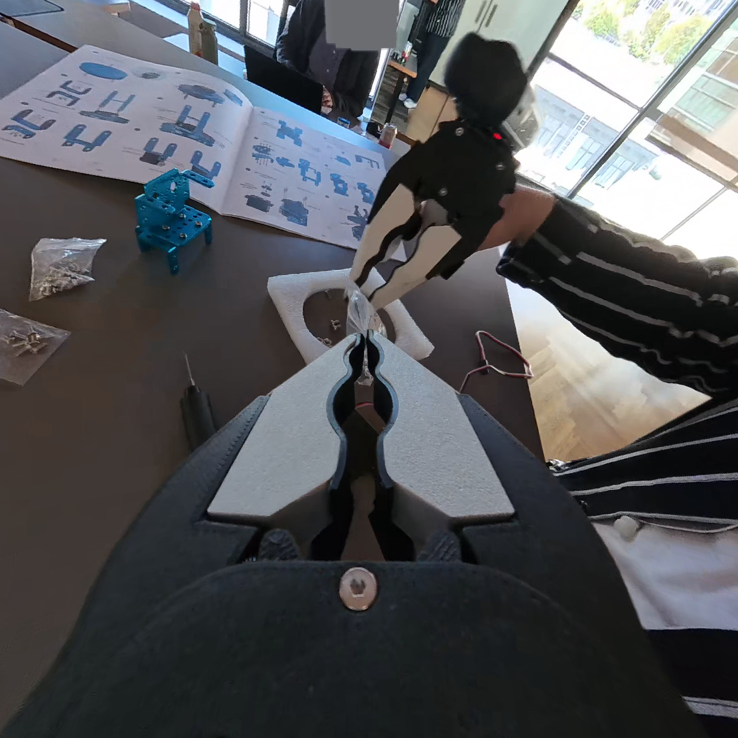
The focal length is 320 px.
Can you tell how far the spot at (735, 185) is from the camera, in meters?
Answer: 3.028m.
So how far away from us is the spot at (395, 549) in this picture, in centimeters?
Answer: 20.5cm.
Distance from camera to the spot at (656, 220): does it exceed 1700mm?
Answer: Yes.
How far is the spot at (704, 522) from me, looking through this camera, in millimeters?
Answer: 206mm.
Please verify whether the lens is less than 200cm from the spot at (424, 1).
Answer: No.
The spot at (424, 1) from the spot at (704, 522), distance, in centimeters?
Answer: 446.8cm.
